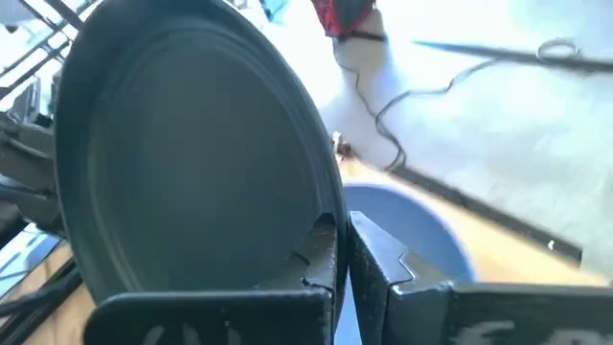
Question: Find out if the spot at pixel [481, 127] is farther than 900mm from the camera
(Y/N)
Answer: Y.

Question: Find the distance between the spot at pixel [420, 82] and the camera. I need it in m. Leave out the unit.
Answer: 1.783

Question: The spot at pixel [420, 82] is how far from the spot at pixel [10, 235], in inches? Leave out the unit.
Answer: 73.2

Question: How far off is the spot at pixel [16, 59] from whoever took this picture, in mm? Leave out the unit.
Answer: 2399

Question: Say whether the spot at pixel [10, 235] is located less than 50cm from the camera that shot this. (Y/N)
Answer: N.

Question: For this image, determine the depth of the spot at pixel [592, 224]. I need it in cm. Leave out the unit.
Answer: 105.7

